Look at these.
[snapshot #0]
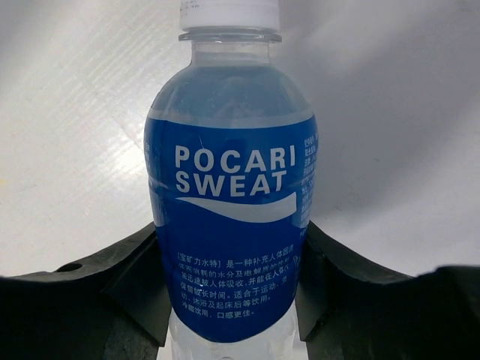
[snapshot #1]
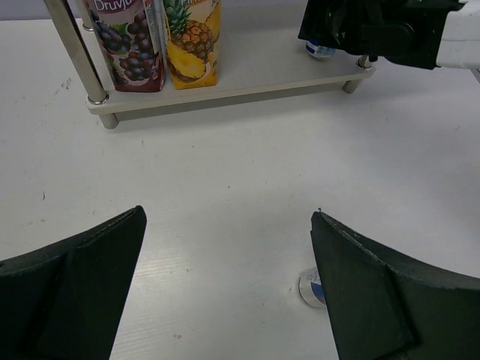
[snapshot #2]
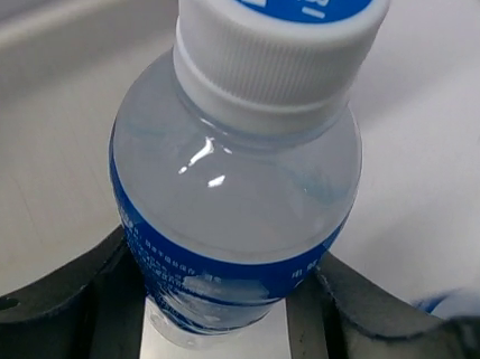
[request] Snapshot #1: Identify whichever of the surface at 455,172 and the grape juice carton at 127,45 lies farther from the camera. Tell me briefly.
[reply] It's the surface at 455,172.
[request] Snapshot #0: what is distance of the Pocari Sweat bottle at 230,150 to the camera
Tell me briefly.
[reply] The depth is 7.8 centimeters.
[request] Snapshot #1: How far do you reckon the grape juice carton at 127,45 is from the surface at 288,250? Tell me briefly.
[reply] Roughly 35.2 centimeters.
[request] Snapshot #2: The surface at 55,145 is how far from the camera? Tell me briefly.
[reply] The camera is 35.2 centimeters from the surface at 55,145.
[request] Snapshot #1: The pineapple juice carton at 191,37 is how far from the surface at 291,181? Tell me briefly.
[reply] Best guess: 26.1 centimeters.
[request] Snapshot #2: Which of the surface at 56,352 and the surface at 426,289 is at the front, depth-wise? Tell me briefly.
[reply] The surface at 56,352 is closest.
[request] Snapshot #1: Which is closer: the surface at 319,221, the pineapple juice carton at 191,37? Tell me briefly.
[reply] It's the surface at 319,221.
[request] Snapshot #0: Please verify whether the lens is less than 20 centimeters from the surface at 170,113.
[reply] yes
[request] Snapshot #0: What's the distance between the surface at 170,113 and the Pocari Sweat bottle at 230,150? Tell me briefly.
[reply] roughly 2.1 centimeters
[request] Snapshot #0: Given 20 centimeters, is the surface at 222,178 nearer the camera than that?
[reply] yes
